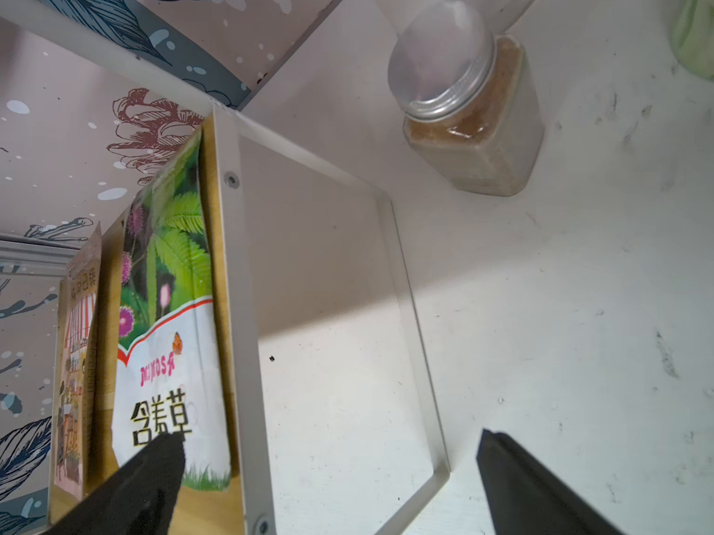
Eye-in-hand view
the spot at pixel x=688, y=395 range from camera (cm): 16.9
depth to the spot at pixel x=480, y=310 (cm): 22.5
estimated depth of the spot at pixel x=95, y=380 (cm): 20.6
